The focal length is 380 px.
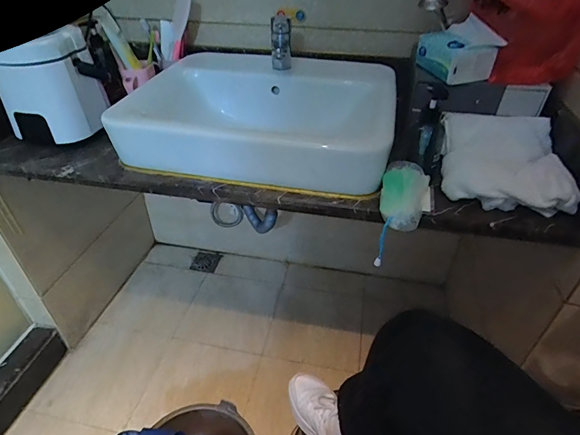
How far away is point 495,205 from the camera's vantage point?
24.36 inches

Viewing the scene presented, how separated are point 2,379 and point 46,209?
1.469 ft

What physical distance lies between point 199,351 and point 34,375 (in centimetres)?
44.3

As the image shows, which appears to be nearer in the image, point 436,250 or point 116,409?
point 116,409

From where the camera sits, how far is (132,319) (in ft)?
4.10

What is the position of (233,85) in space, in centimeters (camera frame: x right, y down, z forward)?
(-13.5, -31.3, 88.8)

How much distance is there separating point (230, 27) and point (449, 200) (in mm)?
762

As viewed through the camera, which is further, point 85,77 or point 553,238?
point 85,77

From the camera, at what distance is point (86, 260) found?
1213 mm

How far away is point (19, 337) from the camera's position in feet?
3.48

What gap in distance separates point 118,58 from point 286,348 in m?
0.93

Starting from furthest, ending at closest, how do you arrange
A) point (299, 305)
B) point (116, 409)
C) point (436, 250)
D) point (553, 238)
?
point (299, 305) → point (436, 250) → point (116, 409) → point (553, 238)

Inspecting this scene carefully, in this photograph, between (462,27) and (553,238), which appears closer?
(553,238)

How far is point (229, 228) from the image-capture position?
54.99 inches

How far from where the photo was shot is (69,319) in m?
1.14

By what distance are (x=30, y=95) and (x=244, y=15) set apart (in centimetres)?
55.8

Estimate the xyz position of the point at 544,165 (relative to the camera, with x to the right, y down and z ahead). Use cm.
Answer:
(42.8, -8.7, 63.2)

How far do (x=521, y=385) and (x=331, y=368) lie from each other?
796 millimetres

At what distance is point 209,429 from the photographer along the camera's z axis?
86.9 cm

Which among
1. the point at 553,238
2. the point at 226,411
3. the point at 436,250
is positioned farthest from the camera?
the point at 436,250

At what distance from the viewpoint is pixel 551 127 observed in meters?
0.71

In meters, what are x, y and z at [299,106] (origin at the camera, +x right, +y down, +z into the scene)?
(0.022, -0.256, 0.870)

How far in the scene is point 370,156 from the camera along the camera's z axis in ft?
2.04
